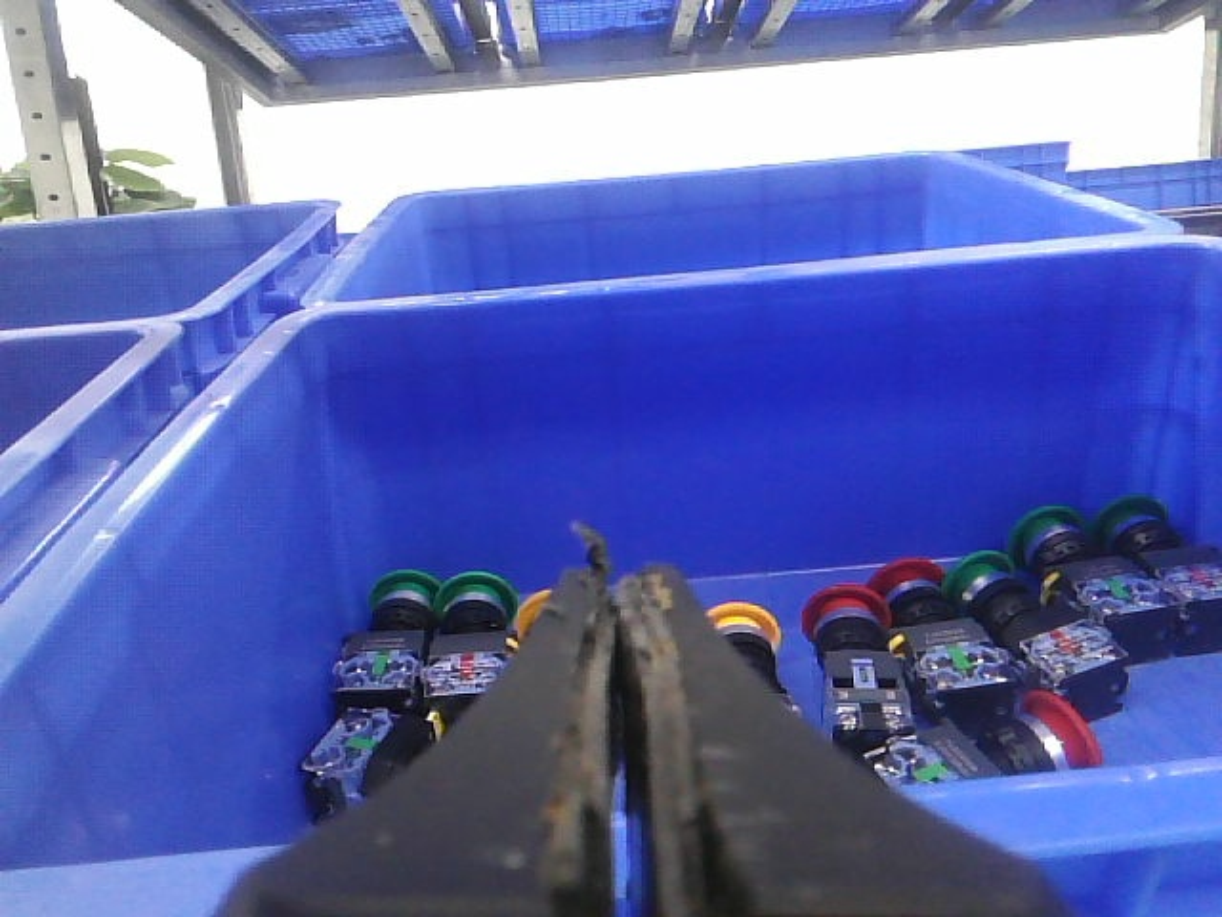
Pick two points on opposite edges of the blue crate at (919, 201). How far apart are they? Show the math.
Real span ≈ 42.4 cm
Edges: (344, 251), (1073, 191)
Apparent span = √((1073 − 344)² + (251 − 191)²) = 731 px
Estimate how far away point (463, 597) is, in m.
0.42
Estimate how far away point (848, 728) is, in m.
0.34
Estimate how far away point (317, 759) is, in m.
0.34
